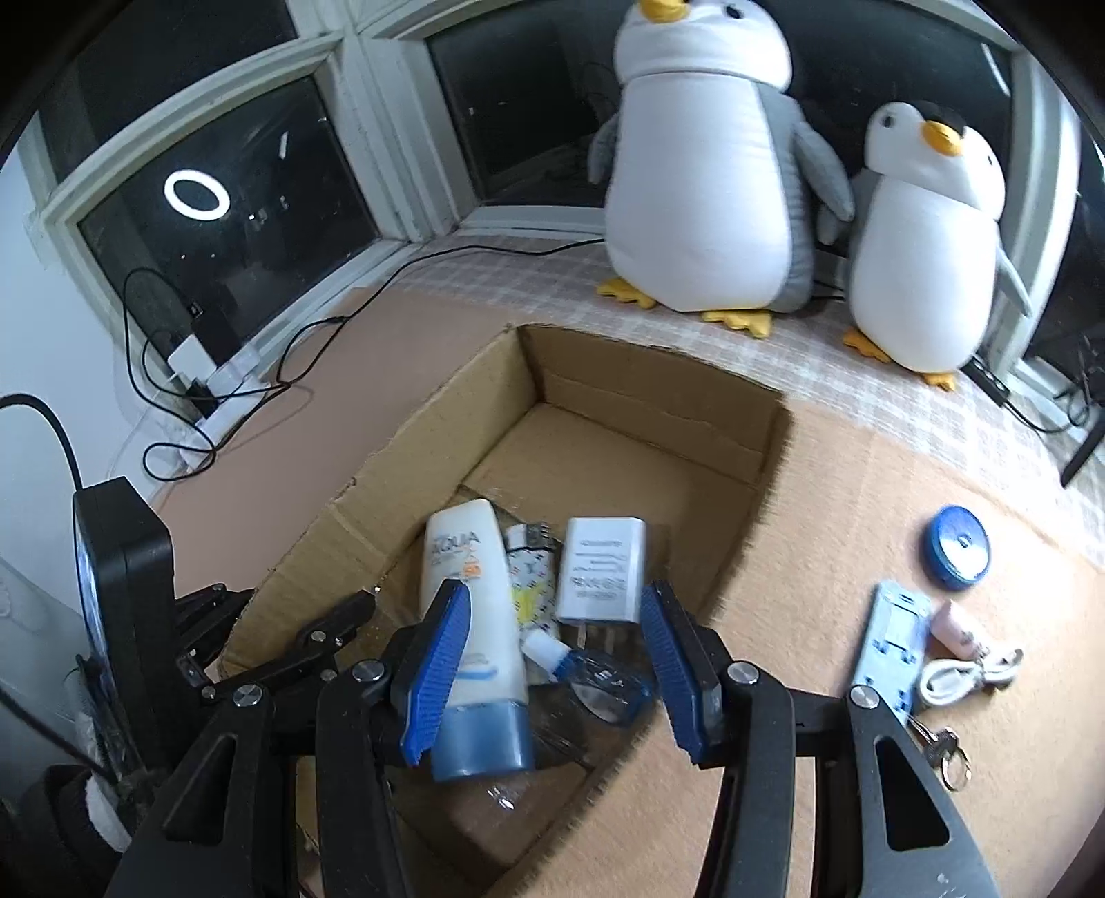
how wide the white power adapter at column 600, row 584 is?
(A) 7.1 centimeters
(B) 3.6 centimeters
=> (B)
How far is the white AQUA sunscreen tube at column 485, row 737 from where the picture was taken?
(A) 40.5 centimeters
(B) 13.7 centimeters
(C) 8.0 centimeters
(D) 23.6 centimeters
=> (B)
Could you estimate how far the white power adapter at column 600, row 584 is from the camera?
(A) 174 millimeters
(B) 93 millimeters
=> (A)
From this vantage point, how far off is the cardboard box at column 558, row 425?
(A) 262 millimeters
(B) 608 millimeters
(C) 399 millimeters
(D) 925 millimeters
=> (A)
